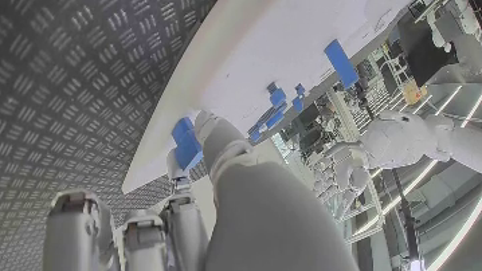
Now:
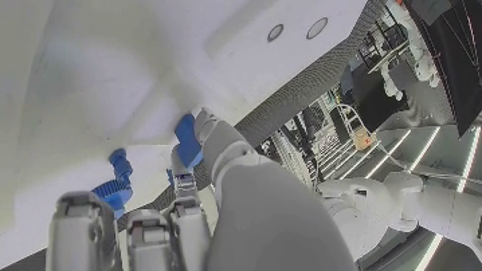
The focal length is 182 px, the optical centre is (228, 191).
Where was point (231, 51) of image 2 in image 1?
[348, 42]
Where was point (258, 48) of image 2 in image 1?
[356, 40]
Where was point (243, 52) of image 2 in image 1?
[351, 42]
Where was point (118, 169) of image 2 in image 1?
[299, 90]
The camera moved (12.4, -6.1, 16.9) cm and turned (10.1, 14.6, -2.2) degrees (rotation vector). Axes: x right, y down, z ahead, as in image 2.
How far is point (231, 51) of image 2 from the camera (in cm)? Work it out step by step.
Match in image 1: (348, 42)
Lens distortion: too large to triangulate
Depth ≈ 10.1 cm
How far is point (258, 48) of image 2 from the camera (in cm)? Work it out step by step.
Match in image 1: (356, 40)
Lens distortion: too large to triangulate
Depth ≈ 11.1 cm
